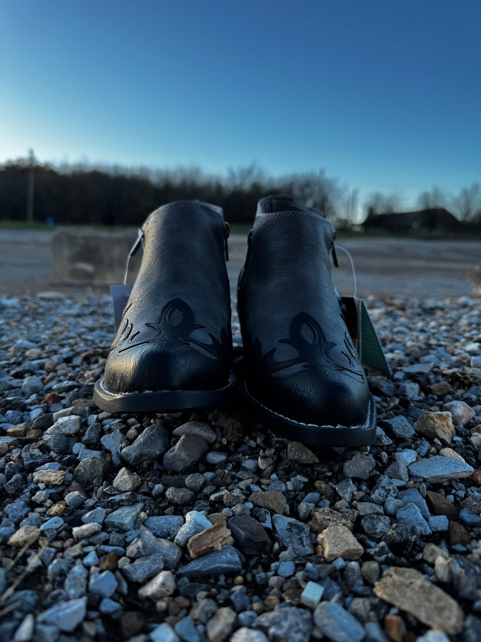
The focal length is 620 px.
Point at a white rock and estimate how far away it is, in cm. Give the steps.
Position in the image: (158, 586)
Endpoints: (139, 597), (174, 578)
Size in pixels = sqrt((174 - 139)^2 + (597 - 578)^2) = 40 px
Actual size ≈ 1.6 cm
Depth = focal length * actual size / size in pixels = 620 * 1.6 / 40 = 24.8 cm
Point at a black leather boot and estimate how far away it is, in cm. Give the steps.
Position in the image: (299, 333)
Endpoints: (270, 196), (322, 445)
Size in pixels = sqrt((322 - 270)^2 + (445 - 196)^2) = 254 px
Actual size ≈ 14.2 cm
Depth = focal length * actual size / size in pixels = 620 * 14.2 / 254 = 34.7 cm
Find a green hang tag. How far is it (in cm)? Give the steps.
Position in the image: (364, 335)
Endpoints: (347, 297), (387, 376)
Size in pixels = sqrt((387 - 347)^2 + (376 - 297)^2) = 89 px
Actual size ≈ 6.3 cm
Depth = focal length * actual size / size in pixels = 620 * 6.3 / 89 = 43.9 cm
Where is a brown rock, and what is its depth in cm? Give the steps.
Position in the image: (412, 602)
Endpoints: (382, 576), (463, 625)
Size in pixels = sqrt((463 - 382)^2 + (625 - 576)^2) = 95 px
Actual size ≈ 3.6 cm
Depth = focal length * actual size / size in pixels = 620 * 3.6 / 95 = 23.5 cm
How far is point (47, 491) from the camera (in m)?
0.297
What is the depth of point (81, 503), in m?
0.290
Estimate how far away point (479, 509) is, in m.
0.286
